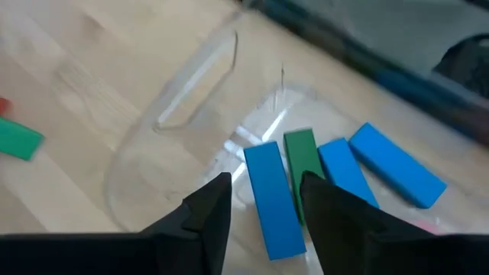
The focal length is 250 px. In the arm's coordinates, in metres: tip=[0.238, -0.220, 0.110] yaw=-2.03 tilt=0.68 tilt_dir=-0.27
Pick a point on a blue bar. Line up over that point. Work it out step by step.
Blue bar: at (279, 221)
Where the gripper would land: (276, 196)
Gap right in the image ~ 0.002 m
Gap up in the image ~ -0.018 m
Image right, in the arm's axes = (cos(yaw), sin(yaw)) = (cos(-2.03), sin(-2.03)) = (-0.443, -0.896)
Image up, in the arm's axes = (-sin(yaw), cos(yaw)) = (0.896, -0.443)
Move = gap right * image right + gap up * image up = 0.002 * (-0.443, -0.896) + (-0.018) * (0.896, -0.443) = (-0.017, 0.006) m
Goal = tip + move = (0.238, -0.220) + (-0.017, 0.006) = (0.221, -0.214) m
Distance to move = sqrt((-0.017)**2 + 0.006**2) = 0.018 m
Already lined up (within 0.02 m)? 0.018 < 0.02, so yes
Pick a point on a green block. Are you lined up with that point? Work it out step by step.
Green block: at (21, 140)
Where the gripper would land: (276, 196)
Gap right in the image ~ -0.253 m
Gap up in the image ~ 0.057 m
Image right, in the arm's axes = (cos(yaw), sin(yaw)) = (cos(-2.03), sin(-2.03)) = (-0.443, -0.896)
Image up, in the arm's axes = (-sin(yaw), cos(yaw)) = (0.896, -0.443)
Move = gap right * image right + gap up * image up = -0.253 * (-0.443, -0.896) + 0.057 * (0.896, -0.443) = (0.163, 0.201) m
Goal = tip + move = (0.238, -0.220) + (0.163, 0.201) = (0.401, -0.019) m
Distance to move = sqrt(0.163**2 + 0.201**2) = 0.259 m
Lined up (within 0.02 m)? 0.259 >= 0.02, so no
